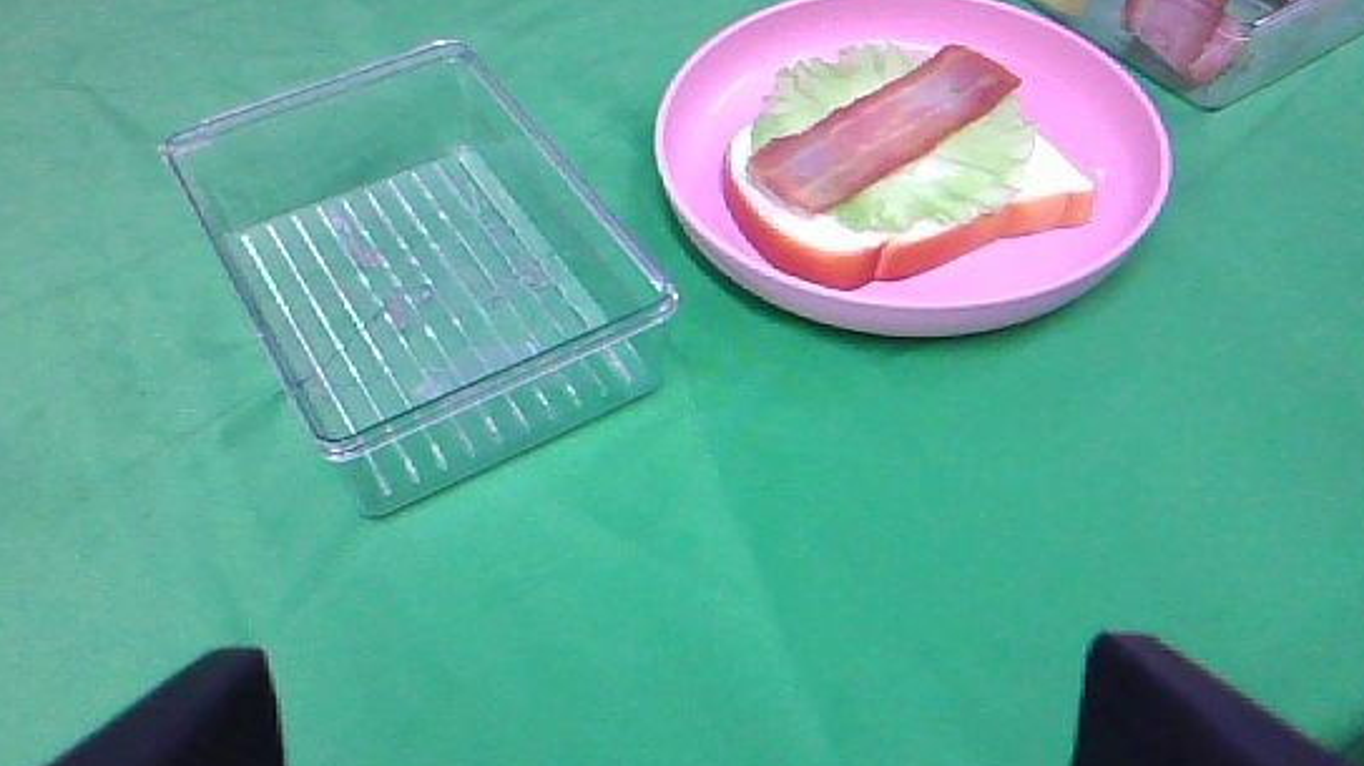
[request] Verify: width of the sandwich at column 887, row 161 > 30 centimetres? (yes/no)
[reply] no
